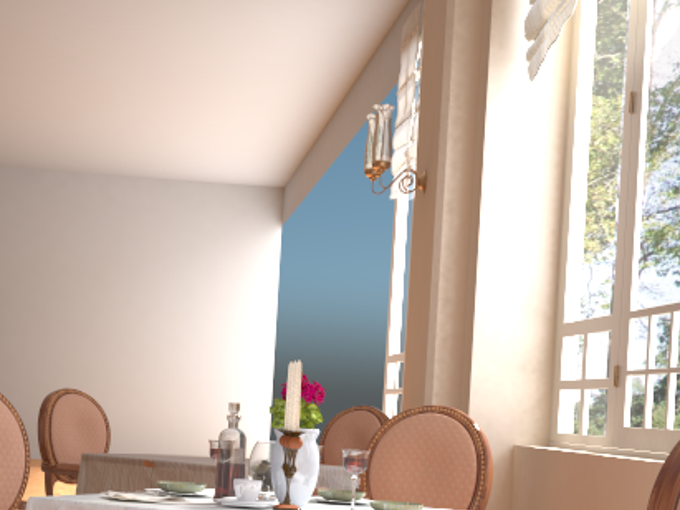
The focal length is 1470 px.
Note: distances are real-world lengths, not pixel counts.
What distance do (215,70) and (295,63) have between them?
34.3 inches

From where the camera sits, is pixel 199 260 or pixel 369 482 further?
pixel 199 260

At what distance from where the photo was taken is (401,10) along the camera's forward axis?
11544 millimetres

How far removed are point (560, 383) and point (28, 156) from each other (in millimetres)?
14408

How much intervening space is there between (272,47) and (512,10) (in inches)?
267

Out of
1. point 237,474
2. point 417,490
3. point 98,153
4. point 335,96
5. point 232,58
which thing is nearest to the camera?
point 237,474

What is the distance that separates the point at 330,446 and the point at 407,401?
0.43 meters

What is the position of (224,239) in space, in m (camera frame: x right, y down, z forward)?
(-1.63, -0.21, 20.70)

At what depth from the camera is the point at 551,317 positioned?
20.3 ft

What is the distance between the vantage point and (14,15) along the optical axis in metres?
12.3

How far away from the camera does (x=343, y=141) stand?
47.8 ft

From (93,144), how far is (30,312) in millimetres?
3150

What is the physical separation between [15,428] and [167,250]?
16.9m

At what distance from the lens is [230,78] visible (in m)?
14.2

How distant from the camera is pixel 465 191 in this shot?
20.9 ft

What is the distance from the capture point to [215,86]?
14609mm

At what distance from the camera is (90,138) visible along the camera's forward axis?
17837mm

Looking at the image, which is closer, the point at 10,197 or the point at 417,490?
the point at 417,490

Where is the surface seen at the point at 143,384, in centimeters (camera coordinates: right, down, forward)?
(-274, 181, 2035)

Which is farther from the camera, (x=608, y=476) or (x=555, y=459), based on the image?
(x=555, y=459)

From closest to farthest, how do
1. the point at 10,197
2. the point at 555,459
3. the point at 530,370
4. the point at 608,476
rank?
the point at 608,476 → the point at 555,459 → the point at 530,370 → the point at 10,197

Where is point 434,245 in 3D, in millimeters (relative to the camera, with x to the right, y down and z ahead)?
(407, -36, 6374)

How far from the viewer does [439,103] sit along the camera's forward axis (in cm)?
648
